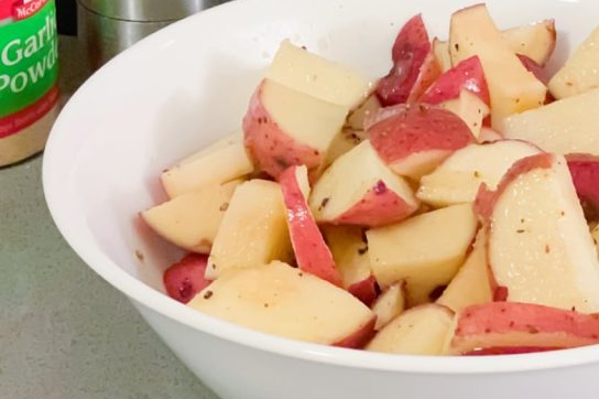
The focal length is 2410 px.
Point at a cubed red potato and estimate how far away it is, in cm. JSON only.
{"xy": [529, 327], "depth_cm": 56.5}
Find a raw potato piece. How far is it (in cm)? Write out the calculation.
Pixel: (287, 305)
Endpoints: (202, 291), (371, 323)
Size in pixels = √((371 − 202)² + (323 − 291)²) = 172 px
True size ≈ 4.2 cm
Depth = focal length × true size ÷ size in pixels = 2410 × 4.2 ÷ 172 = 58.8 cm
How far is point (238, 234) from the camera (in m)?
0.624
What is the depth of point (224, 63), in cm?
69.2
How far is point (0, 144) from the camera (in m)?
0.711
